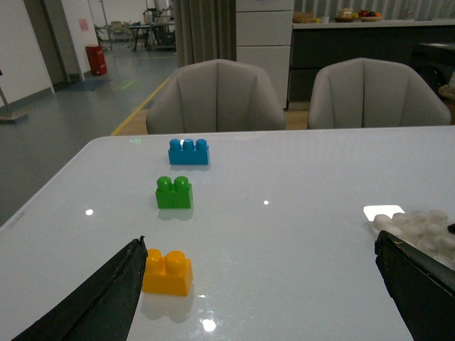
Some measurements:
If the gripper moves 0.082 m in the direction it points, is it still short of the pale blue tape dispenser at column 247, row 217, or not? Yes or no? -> This photo doesn't show any pale blue tape dispenser.
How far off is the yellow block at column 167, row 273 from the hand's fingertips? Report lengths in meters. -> approx 0.30 m
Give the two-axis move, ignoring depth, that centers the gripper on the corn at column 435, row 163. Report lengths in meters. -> The camera can't see the corn from here.
